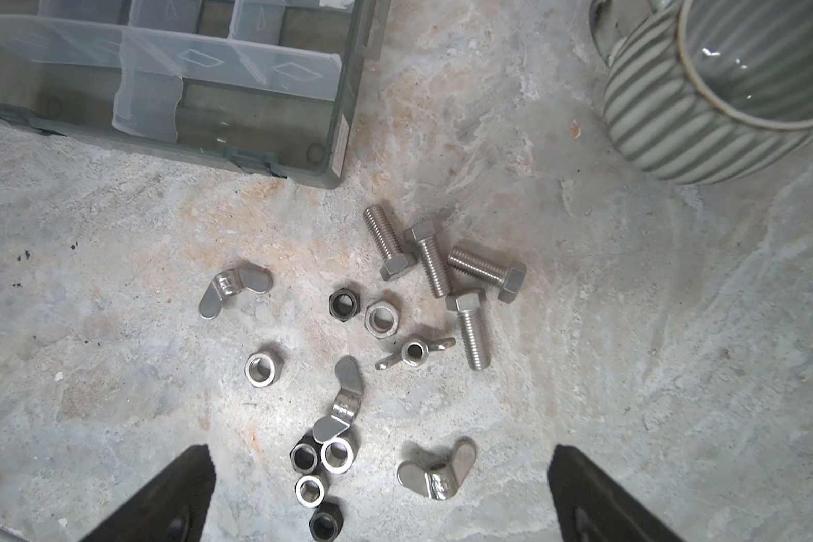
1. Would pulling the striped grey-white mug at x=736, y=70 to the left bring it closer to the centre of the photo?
yes
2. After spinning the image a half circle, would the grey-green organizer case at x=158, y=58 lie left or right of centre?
right
